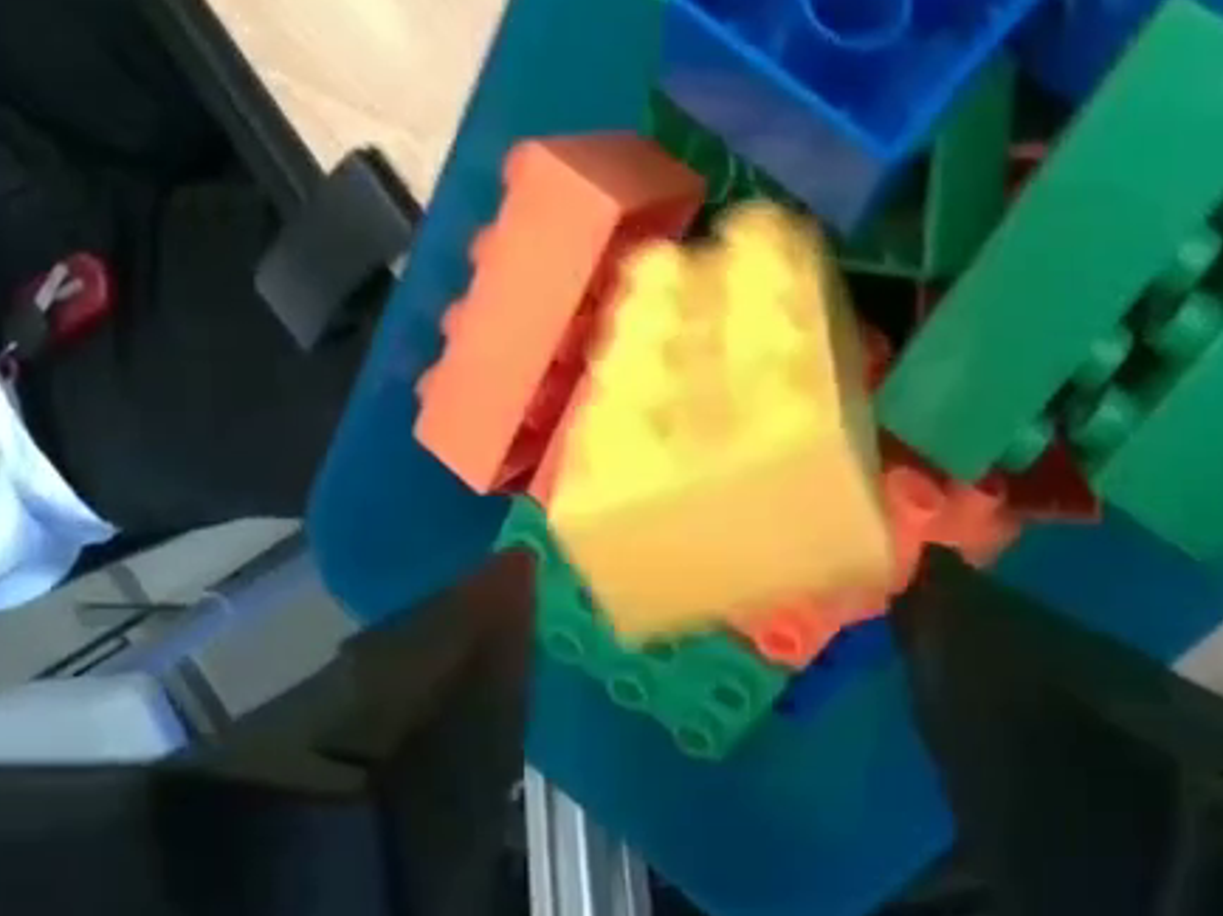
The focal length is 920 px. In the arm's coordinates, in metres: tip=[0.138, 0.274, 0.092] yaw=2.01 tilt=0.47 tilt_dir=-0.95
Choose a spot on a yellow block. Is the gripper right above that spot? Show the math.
Yellow block: at (714, 503)
Where the gripper would land: (728, 578)
Gap right in the picture ≈ -0.001 m
Gap up in the picture ≈ 0.012 m
Picture right, in the arm's axes = (cos(yaw), sin(yaw)) = (cos(2.01), sin(2.01)) = (-0.425, 0.905)
Picture up, in the arm's axes = (-sin(yaw), cos(yaw)) = (-0.905, -0.425)
Move = gap right × picture right + gap up × picture up = -0.001 × (-0.425, 0.905) + 0.012 × (-0.905, -0.425) = (-0.010, -0.006) m
Target = tip + move = (0.138, 0.274) + (-0.010, -0.006) = (0.128, 0.268) m
Length of the move = √((-0.010)² + (-0.006)²) = 0.012 m
Lined up (within 0.02 m)? 0.012 < 0.02, so yes
